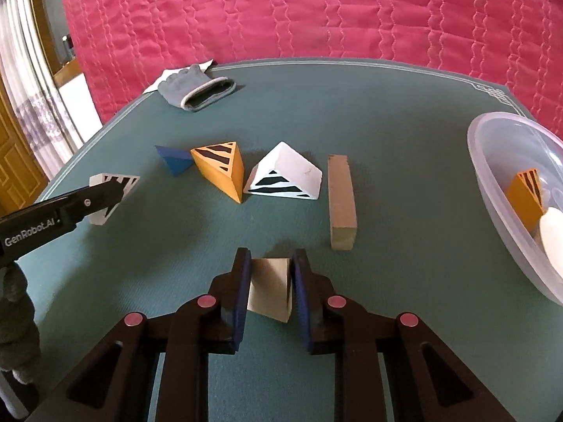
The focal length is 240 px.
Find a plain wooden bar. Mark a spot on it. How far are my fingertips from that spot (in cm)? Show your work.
Where the fingertips would meet: at (272, 258), depth ≈ 12.9 cm
Plain wooden bar: at (341, 197), depth ≈ 13.3 cm
Ahead = object depth − fingertip depth = 13.3 − 12.9 = 0.4 cm
Right of the fingertips ≈ 3.9 cm
Down from the fingertips ≈ -3.3 cm
Distance = √(ahead² + right² + down²) = √(0.4² + 3.9² + (-3.3)²) = 5.1 cm
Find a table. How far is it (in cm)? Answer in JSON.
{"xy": [405, 114], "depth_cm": 23.0}
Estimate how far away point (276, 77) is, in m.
0.350
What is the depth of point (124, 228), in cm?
18.1
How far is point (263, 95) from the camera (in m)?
0.307
